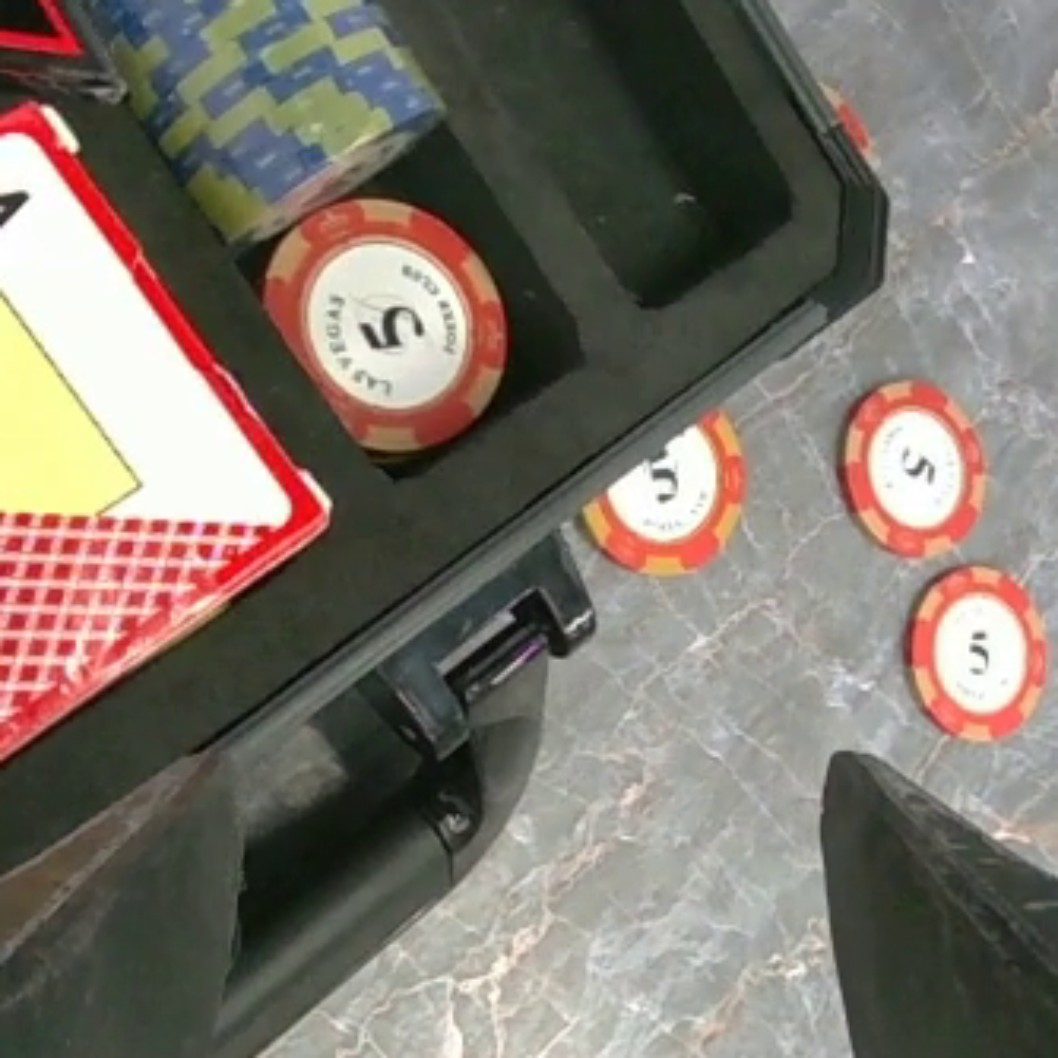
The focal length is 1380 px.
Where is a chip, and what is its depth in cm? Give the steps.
Location: (977, 638)
Edge pixels: (978, 568), (978, 739)
Apparent size = 739 − 568 = 171 px
Actual size ≈ 3.9 cm
Depth = focal length × actual size ÷ apparent size = 1380 × 3.9 ÷ 171 = 31.5 cm
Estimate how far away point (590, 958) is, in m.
0.269
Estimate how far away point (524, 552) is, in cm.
20.7
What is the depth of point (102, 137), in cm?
18.2
